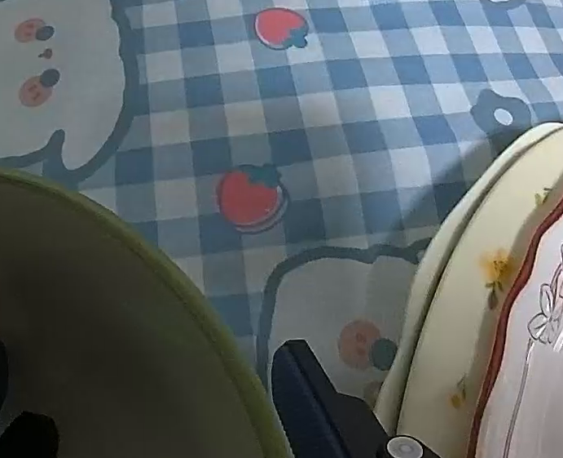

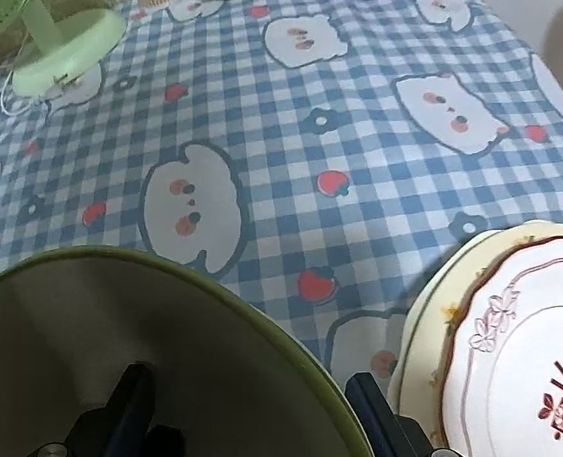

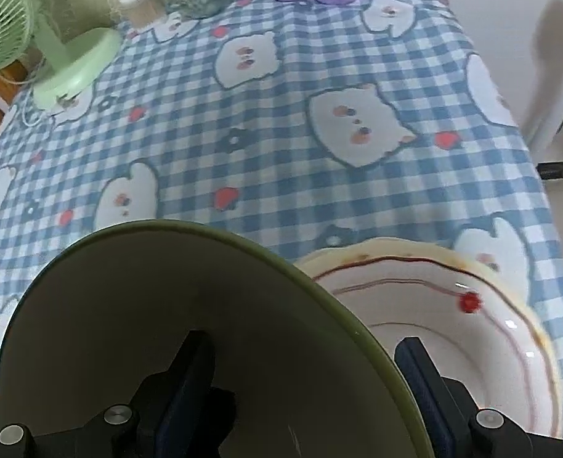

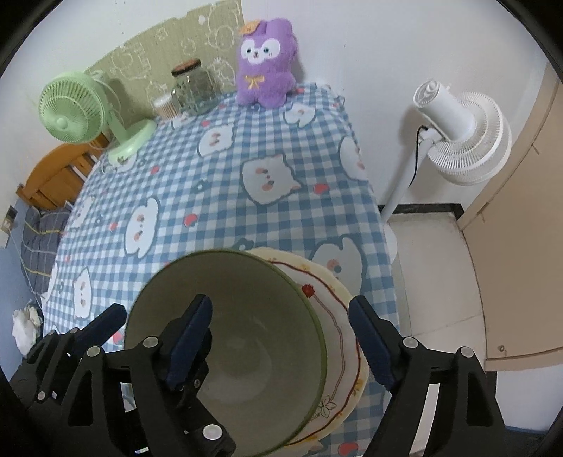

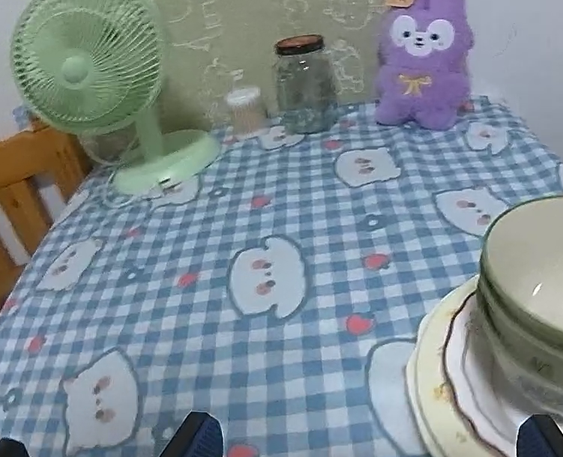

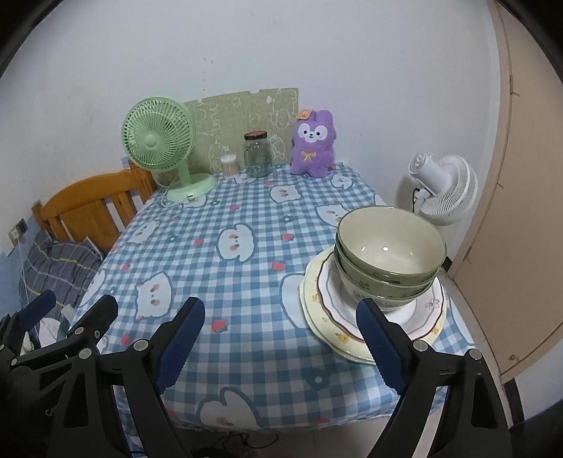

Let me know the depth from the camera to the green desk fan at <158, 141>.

The distance between the lens and the green desk fan at <158, 141> is 0.433 m.

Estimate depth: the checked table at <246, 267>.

The checked table at <246, 267> has a depth from the camera of 0.369 m.

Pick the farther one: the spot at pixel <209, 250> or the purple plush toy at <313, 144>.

Depth comparison of the spot at pixel <209, 250> and the purple plush toy at <313, 144>: the farther is the purple plush toy at <313, 144>.

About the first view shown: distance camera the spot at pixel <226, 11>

Seen from the camera, the spot at pixel <226, 11> lies at a depth of 0.203 m.

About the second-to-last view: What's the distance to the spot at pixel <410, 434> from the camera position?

The distance from the camera to the spot at pixel <410, 434> is 0.269 m.

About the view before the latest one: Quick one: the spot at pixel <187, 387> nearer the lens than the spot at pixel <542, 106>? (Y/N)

Y

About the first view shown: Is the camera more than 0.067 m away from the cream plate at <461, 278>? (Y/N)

Y

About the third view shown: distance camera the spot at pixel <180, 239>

From where the picture was taken, the spot at pixel <180, 239> is about 0.090 m away.

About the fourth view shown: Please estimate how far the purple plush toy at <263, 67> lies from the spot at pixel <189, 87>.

Straight-line distance, the purple plush toy at <263, 67> to the spot at pixel <189, 87>: 0.177 m.

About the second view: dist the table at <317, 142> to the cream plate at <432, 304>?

The straight-line distance between the table at <317, 142> and the cream plate at <432, 304> is 0.162 m.

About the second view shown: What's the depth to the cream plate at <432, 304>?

The camera is separated from the cream plate at <432, 304> by 0.189 m.

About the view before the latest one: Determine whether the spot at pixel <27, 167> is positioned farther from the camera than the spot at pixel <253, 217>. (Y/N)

Y

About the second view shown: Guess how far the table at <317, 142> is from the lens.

Seen from the camera, the table at <317, 142> lies at a depth of 0.305 m.

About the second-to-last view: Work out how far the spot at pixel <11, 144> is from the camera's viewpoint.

The distance between the lens and the spot at pixel <11, 144> is 0.750 m.

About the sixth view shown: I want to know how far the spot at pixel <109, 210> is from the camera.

The picture puts the spot at pixel <109, 210> at a depth of 0.747 m.

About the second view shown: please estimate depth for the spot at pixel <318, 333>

Along the camera's viewing axis, the spot at pixel <318, 333> is 0.229 m out.

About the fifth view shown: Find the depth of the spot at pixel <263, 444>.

Seen from the camera, the spot at pixel <263, 444> lies at a depth of 0.290 m.

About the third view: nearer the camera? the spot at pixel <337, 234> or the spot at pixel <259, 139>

Between the spot at pixel <337, 234> and the spot at pixel <259, 139>, the one closer to the camera is the spot at pixel <337, 234>.

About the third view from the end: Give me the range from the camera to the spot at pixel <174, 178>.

The distance from the camera to the spot at pixel <174, 178> is 0.349 m.

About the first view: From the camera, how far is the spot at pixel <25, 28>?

The z-distance from the camera to the spot at pixel <25, 28> is 0.196 m.

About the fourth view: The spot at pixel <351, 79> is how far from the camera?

The camera's distance to the spot at pixel <351, 79> comes out to 0.438 m.

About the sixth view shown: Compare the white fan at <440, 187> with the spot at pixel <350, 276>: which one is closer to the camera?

Out of the white fan at <440, 187> and the spot at pixel <350, 276>, closest to the camera is the spot at pixel <350, 276>.

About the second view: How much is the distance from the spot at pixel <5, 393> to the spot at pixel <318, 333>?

The distance separating the spot at pixel <5, 393> and the spot at pixel <318, 333> is roughly 0.173 m.

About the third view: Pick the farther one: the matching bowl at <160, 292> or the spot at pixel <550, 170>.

Measured from the camera, the farther of the matching bowl at <160, 292> and the spot at pixel <550, 170> is the spot at pixel <550, 170>.

